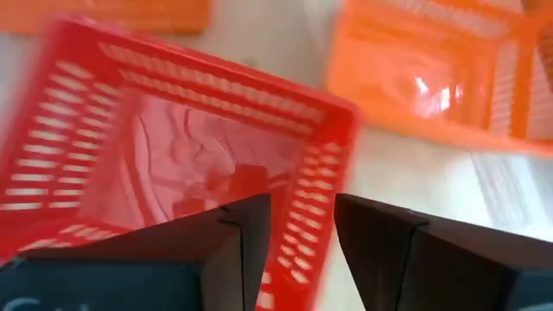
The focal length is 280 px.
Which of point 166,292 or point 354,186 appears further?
point 354,186

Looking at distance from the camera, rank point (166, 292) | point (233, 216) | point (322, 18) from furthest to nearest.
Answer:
point (322, 18), point (233, 216), point (166, 292)

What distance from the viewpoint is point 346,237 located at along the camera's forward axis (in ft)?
0.31

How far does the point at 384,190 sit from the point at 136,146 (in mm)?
222

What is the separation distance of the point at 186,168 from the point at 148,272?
21.6cm

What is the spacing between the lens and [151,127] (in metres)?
0.24

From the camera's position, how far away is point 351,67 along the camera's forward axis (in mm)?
274

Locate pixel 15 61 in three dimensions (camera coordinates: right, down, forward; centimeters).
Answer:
(-22.6, -8.3, 23.8)

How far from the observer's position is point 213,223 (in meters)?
0.06

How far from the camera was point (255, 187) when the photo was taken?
24.5 cm

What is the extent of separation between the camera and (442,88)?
0.28 m

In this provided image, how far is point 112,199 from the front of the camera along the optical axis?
0.753ft

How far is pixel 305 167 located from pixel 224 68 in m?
0.11

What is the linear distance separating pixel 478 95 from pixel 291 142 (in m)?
0.20

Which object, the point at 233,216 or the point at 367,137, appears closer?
the point at 233,216

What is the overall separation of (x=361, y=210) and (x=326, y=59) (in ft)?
0.75

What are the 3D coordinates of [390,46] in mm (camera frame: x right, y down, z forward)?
(114, -114, 284)

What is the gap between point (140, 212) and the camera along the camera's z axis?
0.23 meters

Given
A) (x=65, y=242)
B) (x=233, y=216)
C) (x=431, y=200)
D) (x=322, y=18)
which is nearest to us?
(x=233, y=216)

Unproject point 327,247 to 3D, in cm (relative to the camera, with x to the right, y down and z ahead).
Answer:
(3.1, 5.8, 18.3)

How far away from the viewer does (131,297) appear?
0.04 meters

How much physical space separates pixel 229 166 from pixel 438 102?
216 mm
